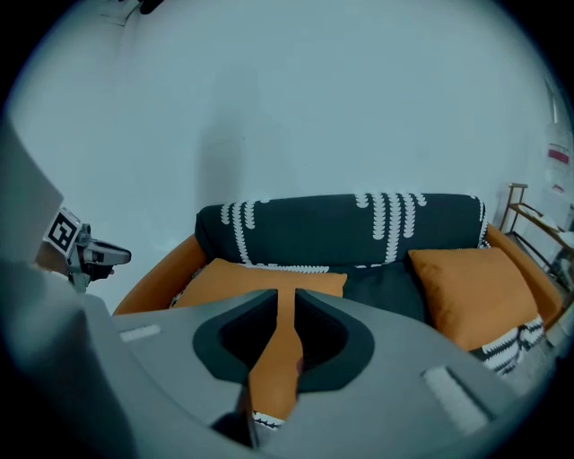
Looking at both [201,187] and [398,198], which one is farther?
[201,187]

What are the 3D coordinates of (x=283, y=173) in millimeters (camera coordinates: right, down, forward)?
(-19, -203, 520)

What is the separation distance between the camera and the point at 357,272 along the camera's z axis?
49.8cm

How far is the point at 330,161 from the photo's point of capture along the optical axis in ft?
1.526

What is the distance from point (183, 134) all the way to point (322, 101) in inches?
25.41

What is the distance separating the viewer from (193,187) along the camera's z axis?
62.8 centimetres

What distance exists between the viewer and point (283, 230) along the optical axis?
0.548m

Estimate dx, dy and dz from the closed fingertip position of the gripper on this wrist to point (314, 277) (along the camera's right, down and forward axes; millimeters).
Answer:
(86, 109, 288)

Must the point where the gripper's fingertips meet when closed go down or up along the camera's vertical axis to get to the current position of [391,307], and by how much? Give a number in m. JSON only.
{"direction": "down", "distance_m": 0.202}

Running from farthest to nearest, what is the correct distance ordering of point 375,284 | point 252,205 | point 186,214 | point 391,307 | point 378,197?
point 186,214 → point 252,205 → point 378,197 → point 375,284 → point 391,307

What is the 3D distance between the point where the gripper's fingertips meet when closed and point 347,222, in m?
0.446

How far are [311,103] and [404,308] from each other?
2.420 ft

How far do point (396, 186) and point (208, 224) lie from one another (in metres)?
0.866

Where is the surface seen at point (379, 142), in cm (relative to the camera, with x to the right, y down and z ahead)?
(33.0, -29.5, 39.4)

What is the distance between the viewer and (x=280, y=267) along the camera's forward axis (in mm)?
597

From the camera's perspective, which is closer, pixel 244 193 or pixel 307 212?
pixel 307 212

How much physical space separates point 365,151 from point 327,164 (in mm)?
149

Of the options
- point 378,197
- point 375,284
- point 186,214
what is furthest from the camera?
point 186,214

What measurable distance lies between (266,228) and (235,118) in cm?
47.0

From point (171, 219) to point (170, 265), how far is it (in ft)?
1.603

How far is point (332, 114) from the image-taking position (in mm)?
384

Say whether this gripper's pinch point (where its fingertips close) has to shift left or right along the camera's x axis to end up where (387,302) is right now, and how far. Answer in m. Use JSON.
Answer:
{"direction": "right", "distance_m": 0.314}

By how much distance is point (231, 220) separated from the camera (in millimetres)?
591

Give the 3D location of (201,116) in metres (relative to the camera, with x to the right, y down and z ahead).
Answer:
(-0.387, -0.481, 0.444)

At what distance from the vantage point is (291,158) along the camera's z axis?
487 millimetres

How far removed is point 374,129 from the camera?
376 mm

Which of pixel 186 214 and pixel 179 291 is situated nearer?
pixel 179 291
